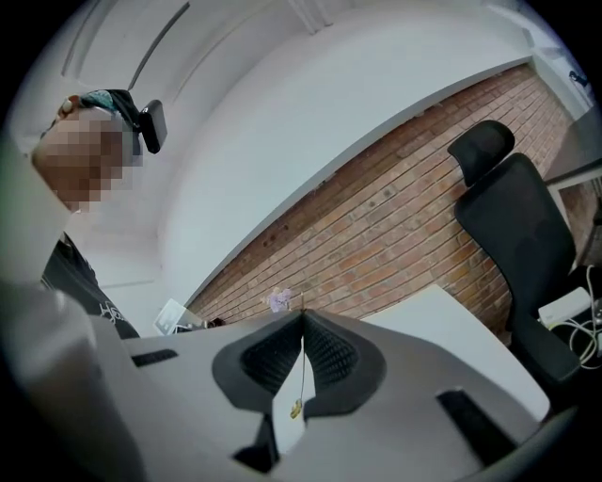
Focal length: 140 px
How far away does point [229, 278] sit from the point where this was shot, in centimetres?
111.1 centimetres
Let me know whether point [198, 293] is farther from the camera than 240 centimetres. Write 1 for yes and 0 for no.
0
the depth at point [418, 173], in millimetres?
510 millimetres
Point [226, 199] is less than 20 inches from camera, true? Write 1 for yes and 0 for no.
0
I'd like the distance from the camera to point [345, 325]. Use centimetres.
8.1 centimetres
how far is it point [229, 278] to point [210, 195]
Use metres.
0.704 metres
